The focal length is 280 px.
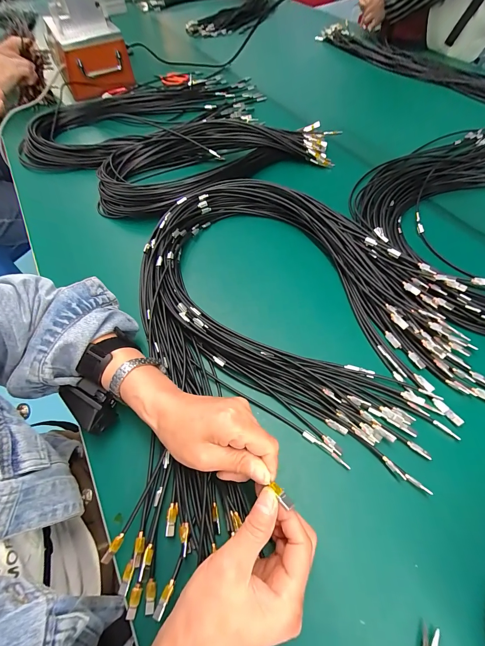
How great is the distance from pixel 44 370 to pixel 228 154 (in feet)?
1.73

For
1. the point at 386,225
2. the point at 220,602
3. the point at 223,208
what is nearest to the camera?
the point at 220,602

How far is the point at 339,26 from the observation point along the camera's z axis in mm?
960

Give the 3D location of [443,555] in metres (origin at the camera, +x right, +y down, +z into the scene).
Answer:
(0.178, 0.206, 0.251)

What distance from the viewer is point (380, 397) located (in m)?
0.32

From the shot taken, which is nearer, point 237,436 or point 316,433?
point 237,436

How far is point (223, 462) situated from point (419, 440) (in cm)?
21.3

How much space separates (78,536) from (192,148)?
2.146 ft

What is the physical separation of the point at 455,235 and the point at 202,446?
1.716 feet

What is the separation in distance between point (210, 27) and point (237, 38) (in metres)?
0.11

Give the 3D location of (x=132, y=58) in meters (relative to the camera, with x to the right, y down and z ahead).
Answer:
(-0.377, -0.903, 0.968)

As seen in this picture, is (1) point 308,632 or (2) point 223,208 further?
(2) point 223,208

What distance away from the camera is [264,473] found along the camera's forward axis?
0.22 meters

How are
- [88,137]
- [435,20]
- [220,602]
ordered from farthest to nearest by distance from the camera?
[435,20]
[88,137]
[220,602]

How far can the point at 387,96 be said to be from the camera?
805 mm

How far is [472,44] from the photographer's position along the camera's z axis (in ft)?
2.82

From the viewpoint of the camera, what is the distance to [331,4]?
1.49 m

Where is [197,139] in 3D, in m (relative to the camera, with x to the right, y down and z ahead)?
(-0.089, -0.363, 0.561)

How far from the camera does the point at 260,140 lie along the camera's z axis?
0.56 meters

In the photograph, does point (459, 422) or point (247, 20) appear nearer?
point (459, 422)

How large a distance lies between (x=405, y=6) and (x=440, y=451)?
1.20 m

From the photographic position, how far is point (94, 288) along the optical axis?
35.0 centimetres

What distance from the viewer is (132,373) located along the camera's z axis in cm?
27.4
